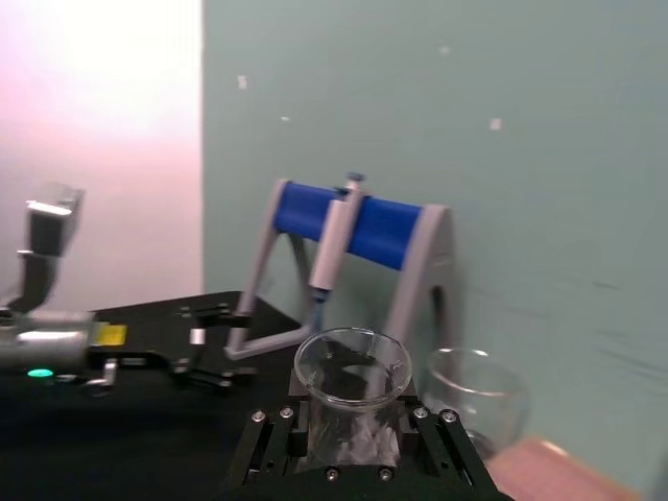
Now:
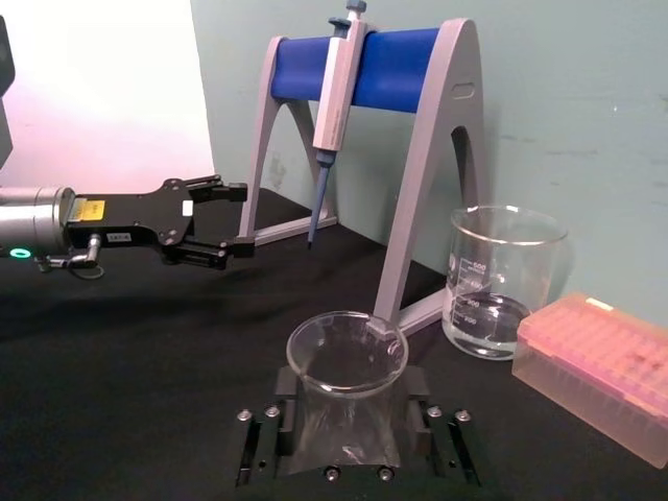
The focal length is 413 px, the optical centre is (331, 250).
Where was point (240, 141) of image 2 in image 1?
[233, 247]
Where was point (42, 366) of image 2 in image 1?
[29, 486]
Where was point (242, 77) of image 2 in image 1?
[243, 194]
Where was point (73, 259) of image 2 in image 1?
[90, 381]
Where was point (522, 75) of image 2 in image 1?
[487, 243]
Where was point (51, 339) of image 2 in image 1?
[40, 454]
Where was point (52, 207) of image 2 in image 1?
[80, 333]
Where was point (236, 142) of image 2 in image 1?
[229, 247]
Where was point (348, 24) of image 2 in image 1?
[347, 191]
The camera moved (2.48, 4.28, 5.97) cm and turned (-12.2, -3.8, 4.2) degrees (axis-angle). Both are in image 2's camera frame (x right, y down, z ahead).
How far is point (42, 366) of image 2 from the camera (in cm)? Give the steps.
Match in image 1: (29, 486)
Lens distortion: small
Corrected for the turn = (29, 486) rotated by (12.2, 3.8, -4.2) degrees = (106, 391)
Disparity in x = 106 - 42 = 64 px
Pixels from centre = 106 - 331 = -225 px
Depth = (focal length * move right - pixels from centre * move ahead) / disparity = (413 * 2.48 - (-225) * 5.97) / 64 = (1024.24 - (-1343.25)) / 64 = 2367.49 / 64 = 37.0 cm
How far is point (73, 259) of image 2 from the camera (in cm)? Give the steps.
Match in image 1: (90, 381)
Lens distortion: small
Corrected for the turn = (90, 381) rotated by (12.2, 3.8, -4.2) degrees = (142, 301)
Disparity in x = 142 - 73 = 69 px
Pixels from centre = 142 - 331 = -189 px
Depth = (focal length * move right - pixels from centre * move ahead) / disparity = (413 * 2.48 - (-189) * 5.97) / 69 = (1024.24 - (-1128.33)) / 69 = 2152.57 / 69 = 31.2 cm
